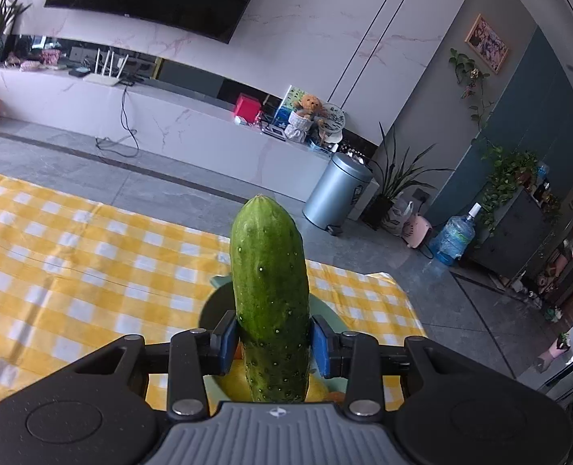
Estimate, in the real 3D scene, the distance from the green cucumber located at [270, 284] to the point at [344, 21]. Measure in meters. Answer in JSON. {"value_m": 1.9}
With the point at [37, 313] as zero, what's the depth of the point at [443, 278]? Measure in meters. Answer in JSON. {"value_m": 1.8}
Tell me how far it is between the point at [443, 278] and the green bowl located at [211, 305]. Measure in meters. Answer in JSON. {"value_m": 2.2}
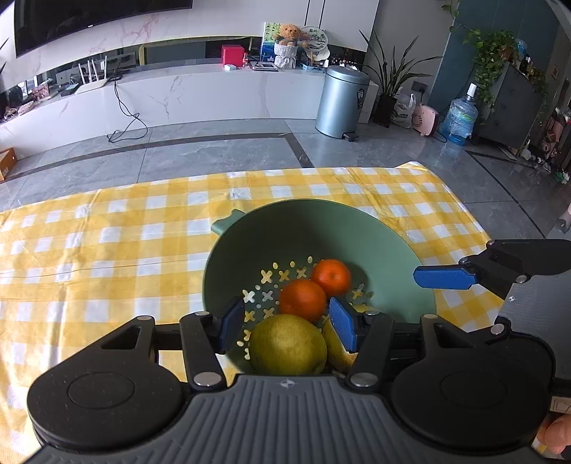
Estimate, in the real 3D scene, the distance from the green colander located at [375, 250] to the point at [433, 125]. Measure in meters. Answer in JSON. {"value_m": 2.0}
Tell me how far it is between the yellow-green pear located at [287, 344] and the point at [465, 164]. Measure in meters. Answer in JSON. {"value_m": 2.1}
